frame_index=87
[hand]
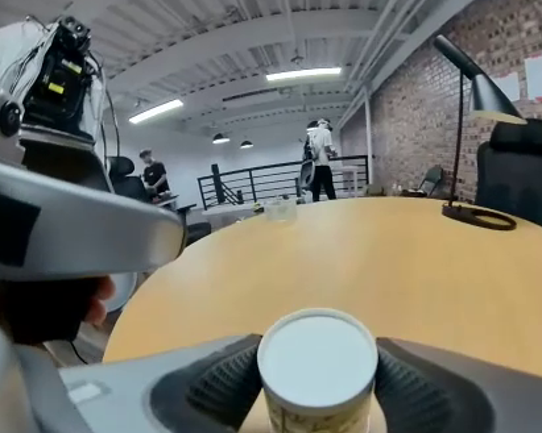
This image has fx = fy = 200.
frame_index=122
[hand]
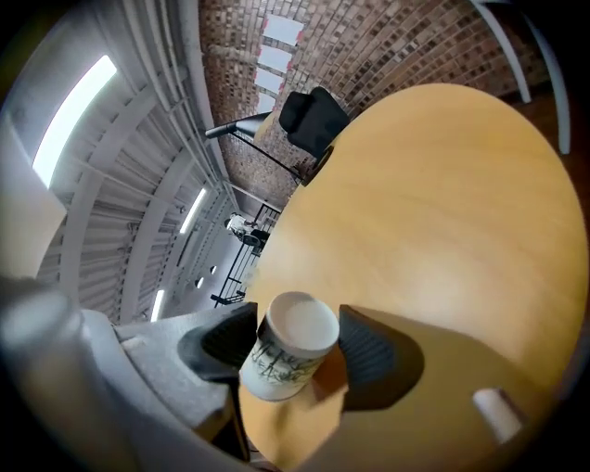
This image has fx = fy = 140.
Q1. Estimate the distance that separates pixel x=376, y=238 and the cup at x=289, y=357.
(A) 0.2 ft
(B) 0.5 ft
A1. (B) 0.5 ft

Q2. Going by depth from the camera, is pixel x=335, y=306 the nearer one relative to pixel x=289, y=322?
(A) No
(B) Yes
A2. (A) No

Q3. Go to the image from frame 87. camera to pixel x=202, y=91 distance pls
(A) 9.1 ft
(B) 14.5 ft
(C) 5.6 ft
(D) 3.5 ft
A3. (B) 14.5 ft

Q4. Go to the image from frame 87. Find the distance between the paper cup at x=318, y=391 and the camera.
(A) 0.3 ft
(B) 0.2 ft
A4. (B) 0.2 ft

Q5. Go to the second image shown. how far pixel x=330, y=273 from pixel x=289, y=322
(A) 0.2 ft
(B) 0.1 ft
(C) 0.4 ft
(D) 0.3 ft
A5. (C) 0.4 ft

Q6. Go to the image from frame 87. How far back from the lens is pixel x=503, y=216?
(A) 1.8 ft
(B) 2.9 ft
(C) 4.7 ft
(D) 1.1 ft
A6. (D) 1.1 ft

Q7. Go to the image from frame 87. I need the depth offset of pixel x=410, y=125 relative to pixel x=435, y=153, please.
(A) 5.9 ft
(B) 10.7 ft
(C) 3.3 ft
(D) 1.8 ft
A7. (D) 1.8 ft

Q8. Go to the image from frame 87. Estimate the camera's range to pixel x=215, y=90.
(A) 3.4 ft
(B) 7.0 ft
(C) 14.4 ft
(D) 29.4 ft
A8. (C) 14.4 ft

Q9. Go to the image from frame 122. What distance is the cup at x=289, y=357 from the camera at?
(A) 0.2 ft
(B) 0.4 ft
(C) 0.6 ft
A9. (A) 0.2 ft

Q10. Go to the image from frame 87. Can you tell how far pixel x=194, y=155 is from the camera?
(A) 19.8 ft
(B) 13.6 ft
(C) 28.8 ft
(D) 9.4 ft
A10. (A) 19.8 ft

